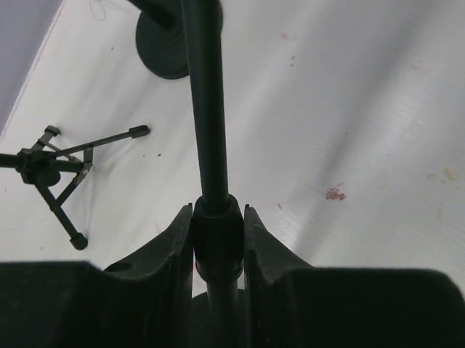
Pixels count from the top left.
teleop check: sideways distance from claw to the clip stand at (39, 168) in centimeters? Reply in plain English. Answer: Should be 19.8 cm to the left.
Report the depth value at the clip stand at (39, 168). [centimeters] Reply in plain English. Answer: Looks like 29.5 cm.
